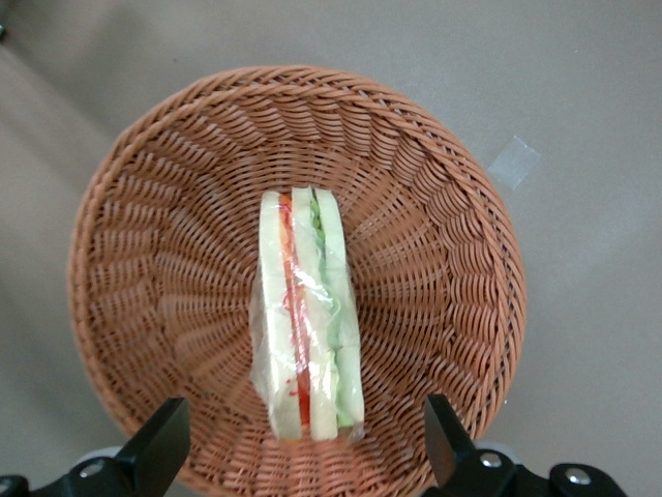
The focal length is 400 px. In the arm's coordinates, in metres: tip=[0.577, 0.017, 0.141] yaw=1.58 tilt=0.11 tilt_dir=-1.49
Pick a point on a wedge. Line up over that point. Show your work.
Wedge: at (307, 316)
Going straight down, the gripper lands at: (317, 346)
Offset right in the picture ≈ -0.006 m
Offset up in the picture ≈ 0.011 m
Picture right, in the arm's axes = (cos(yaw), sin(yaw)) = (cos(1.58), sin(1.58)) = (-0.009, 1.000)
Picture up, in the arm's axes = (-sin(yaw), cos(yaw)) = (-1.000, -0.009)
Move = offset right × picture right + offset up × picture up = -0.006 × (-0.009, 1.000) + 0.011 × (-1.000, -0.009) = (-0.011, -0.006) m
New position = tip + move = (0.577, 0.017) + (-0.011, -0.006) = (0.566, 0.011) m
Distance to move = √((-0.011)² + (-0.006)²) = 0.013 m
Lined up before the move (within 0.02 m)? 0.013 < 0.02, so yes
